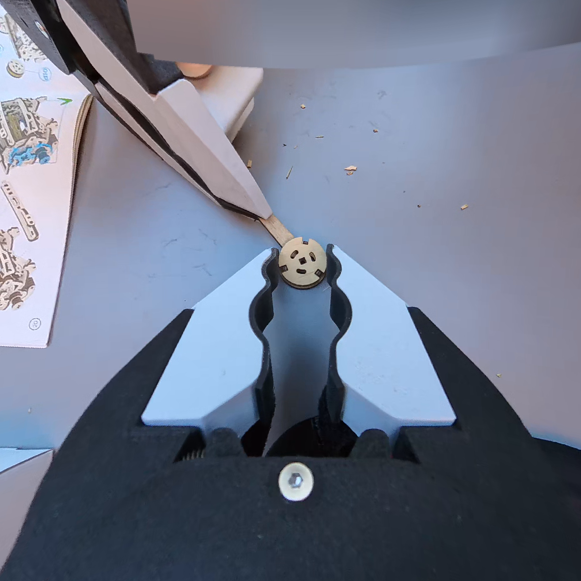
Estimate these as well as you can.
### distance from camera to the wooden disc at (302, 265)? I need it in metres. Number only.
0.146

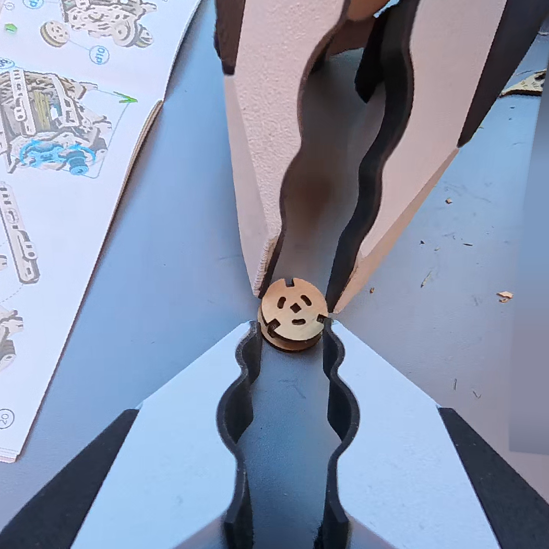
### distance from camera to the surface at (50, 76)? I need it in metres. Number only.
0.195

